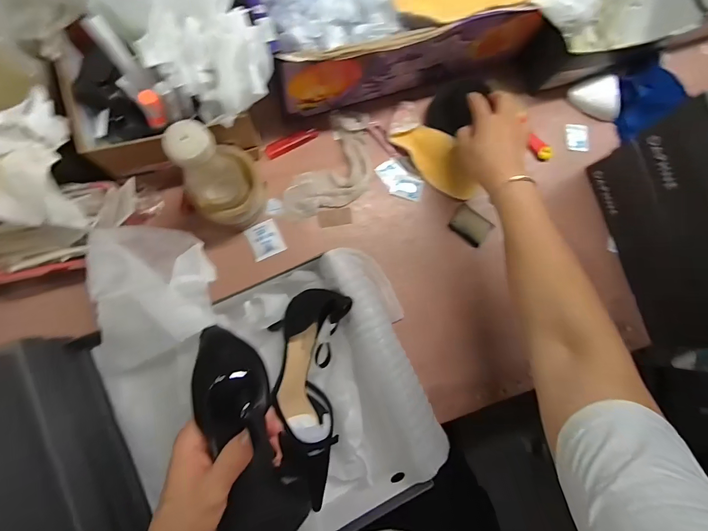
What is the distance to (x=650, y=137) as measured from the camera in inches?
19.33

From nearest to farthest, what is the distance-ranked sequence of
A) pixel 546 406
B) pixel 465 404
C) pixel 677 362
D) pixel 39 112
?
pixel 546 406
pixel 39 112
pixel 465 404
pixel 677 362

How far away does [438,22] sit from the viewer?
0.427 m

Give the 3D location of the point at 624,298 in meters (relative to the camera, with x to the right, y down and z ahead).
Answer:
(0.427, 0.052, 0.574)

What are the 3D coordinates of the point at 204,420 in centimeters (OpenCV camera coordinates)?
(-11.6, 12.0, 28.3)

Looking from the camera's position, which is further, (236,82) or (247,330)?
(247,330)

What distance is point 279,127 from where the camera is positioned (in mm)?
543

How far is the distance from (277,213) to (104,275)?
224 mm

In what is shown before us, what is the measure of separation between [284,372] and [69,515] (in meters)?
0.246

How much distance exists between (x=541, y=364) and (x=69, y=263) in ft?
1.764

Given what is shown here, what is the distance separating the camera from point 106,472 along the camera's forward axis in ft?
1.401

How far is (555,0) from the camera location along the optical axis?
43.9 centimetres

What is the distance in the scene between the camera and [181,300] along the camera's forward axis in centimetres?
37.5

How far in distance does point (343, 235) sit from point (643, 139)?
433 mm

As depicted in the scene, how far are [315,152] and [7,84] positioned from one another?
35.1 centimetres

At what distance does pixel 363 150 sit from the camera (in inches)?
21.10

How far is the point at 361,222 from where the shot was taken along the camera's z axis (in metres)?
0.531

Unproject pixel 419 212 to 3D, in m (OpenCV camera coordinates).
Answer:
(0.099, -0.080, 0.551)

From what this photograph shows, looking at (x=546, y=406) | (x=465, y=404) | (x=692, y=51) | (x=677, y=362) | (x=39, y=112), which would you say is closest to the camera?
(x=546, y=406)

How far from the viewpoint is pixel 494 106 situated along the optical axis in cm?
47.3

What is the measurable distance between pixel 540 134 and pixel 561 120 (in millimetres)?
37

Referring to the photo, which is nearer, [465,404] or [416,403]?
[416,403]

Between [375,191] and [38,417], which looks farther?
[375,191]
